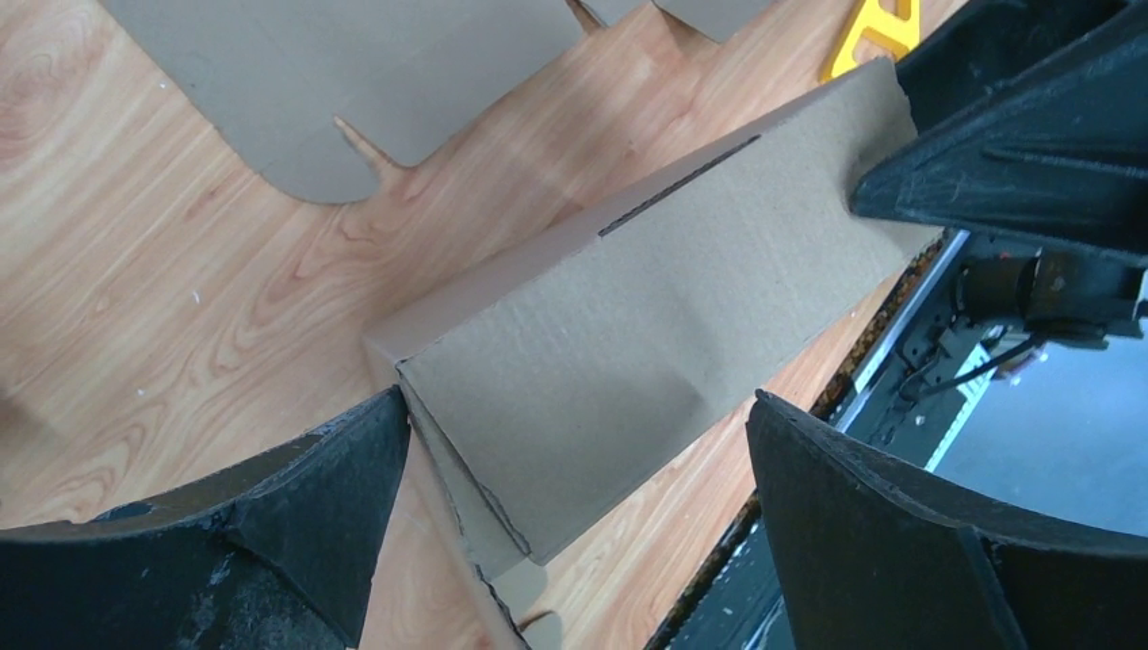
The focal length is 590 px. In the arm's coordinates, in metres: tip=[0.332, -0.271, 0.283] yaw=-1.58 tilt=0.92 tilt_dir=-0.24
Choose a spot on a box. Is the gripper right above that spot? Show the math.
Box: pixel (576, 358)
Where the gripper would land: (579, 399)
Error right in the image ≈ -0.001 m
Error up in the image ≈ 0.011 m
Image right, in the arm's axes = (cos(yaw), sin(yaw)) = (cos(-1.58), sin(-1.58)) = (-0.009, -1.000)
Image up, in the arm's axes = (-sin(yaw), cos(yaw)) = (1.000, -0.009)
Move = error right × image right + error up × image up = -0.001 × (-0.009, -1.000) + 0.011 × (1.000, -0.009) = (0.011, 0.001) m
Target = tip + move = (0.332, -0.271) + (0.011, 0.001) = (0.343, -0.270) m
Length of the move = √(0.011² + 0.001²) = 0.011 m
Lined up (within 0.02 m)? 0.011 < 0.02, so yes
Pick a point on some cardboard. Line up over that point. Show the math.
Cardboard: pixel (280, 64)
Where the gripper would land: (579, 399)
Error right in the image ≈ -0.119 m
Error up in the image ≈ 0.179 m
Image right, in the arm's axes = (cos(yaw), sin(yaw)) = (cos(-1.58), sin(-1.58)) = (-0.009, -1.000)
Image up, in the arm's axes = (-sin(yaw), cos(yaw)) = (1.000, -0.009)
Move = error right × image right + error up × image up = -0.119 × (-0.009, -1.000) + 0.179 × (1.000, -0.009) = (0.180, 0.117) m
Target = tip + move = (0.332, -0.271) + (0.180, 0.117) = (0.512, -0.154) m
Length of the move = √(0.180² + 0.117²) = 0.215 m
Lined up before moving (within 0.02 m)? 0.215 ≥ 0.02, so no
